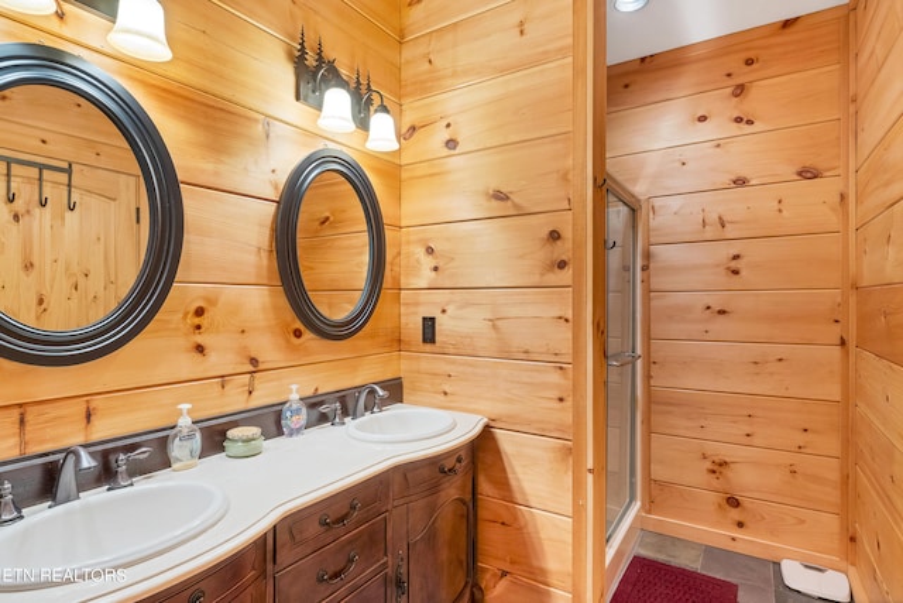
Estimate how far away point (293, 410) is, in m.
1.477
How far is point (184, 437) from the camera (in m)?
1.194
